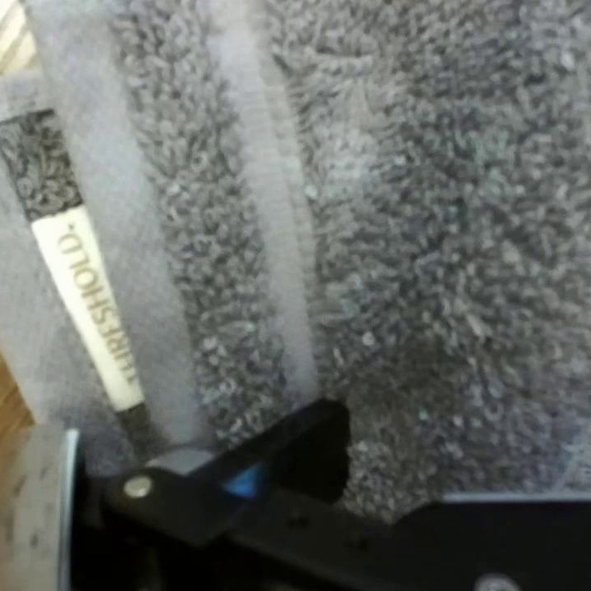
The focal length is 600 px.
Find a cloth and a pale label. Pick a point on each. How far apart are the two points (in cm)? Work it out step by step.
Cloth: at (477, 206), depth ≈ 11.8 cm
Pale label: at (87, 307), depth ≈ 11.6 cm
Gap in the image plane ≈ 7.8 cm
Depth gap = 11.8 - 11.6 = 0.2 cm
Distance = sqrt(gap in the image plane^2 + depth gap^2) = sqrt(7.8^2 + 0.2^2) = 7.8 cm
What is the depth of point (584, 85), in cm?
11.1
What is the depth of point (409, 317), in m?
0.13
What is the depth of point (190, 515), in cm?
9.0
